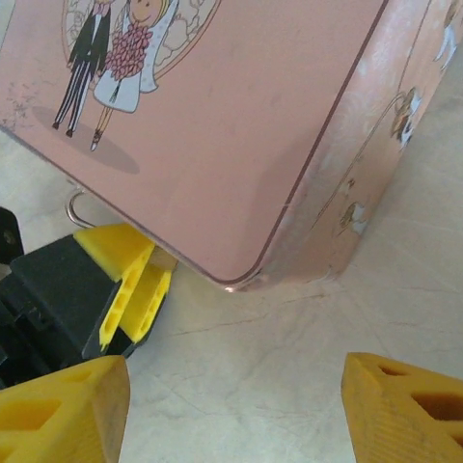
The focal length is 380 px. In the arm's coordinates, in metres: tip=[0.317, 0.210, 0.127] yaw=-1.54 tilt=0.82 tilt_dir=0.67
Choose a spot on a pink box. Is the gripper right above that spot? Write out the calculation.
Pink box: at (242, 127)
Spot straight below the gripper: (358, 334)
Gap right in the picture ≈ -0.012 m
Gap up in the picture ≈ 0.077 m
Picture right, in the arm's axes = (cos(yaw), sin(yaw)) = (cos(-1.54), sin(-1.54)) = (0.031, -1.000)
Picture up, in the arm's axes = (-sin(yaw), cos(yaw)) = (1.000, 0.031)
Move = gap right × picture right + gap up × picture up = -0.012 × (0.031, -1.000) + 0.077 × (1.000, 0.031) = (0.077, 0.014) m
New position = tip + move = (0.317, 0.210) + (0.077, 0.014) = (0.394, 0.224) m
Length of the move = √(0.077² + 0.014²) = 0.078 m
Lined up (within 0.02 m)? 0.078 ≥ 0.02, so no
